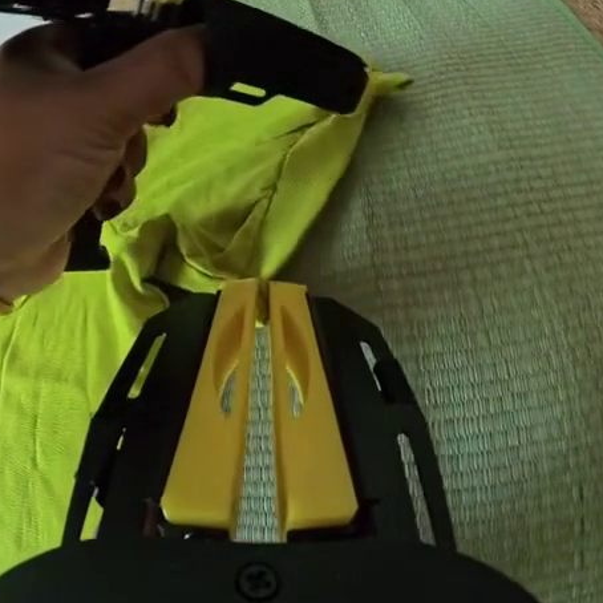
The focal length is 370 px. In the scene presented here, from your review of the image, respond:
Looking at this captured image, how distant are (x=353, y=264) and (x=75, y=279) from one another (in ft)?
0.731

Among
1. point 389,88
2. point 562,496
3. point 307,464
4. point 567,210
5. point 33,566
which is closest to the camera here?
point 33,566

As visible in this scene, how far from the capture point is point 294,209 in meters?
0.218

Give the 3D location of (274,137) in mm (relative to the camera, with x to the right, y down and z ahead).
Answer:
(-18, -118, 251)

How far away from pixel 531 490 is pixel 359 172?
200 mm

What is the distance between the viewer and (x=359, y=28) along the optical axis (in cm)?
27.7

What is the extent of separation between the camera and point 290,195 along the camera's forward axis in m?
0.221

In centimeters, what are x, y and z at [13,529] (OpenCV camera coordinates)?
(-22.0, 18.3, 20.2)

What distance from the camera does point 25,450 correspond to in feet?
0.734

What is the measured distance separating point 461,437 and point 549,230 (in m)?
0.121

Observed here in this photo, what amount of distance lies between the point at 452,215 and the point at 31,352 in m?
0.328

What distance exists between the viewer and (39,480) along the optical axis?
212mm

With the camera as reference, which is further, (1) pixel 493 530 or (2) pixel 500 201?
(2) pixel 500 201

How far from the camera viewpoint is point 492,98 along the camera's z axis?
0.715 ft

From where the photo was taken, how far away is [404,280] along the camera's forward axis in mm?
195

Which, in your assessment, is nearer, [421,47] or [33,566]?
[33,566]

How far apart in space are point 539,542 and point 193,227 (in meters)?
0.268

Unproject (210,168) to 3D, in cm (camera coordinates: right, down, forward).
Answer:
(-6.6, -9.9, 25.9)

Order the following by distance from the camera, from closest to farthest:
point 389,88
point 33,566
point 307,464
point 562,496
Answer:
point 33,566
point 307,464
point 562,496
point 389,88

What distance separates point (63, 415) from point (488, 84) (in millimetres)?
388

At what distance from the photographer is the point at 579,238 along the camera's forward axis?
174 millimetres

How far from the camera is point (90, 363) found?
235 mm
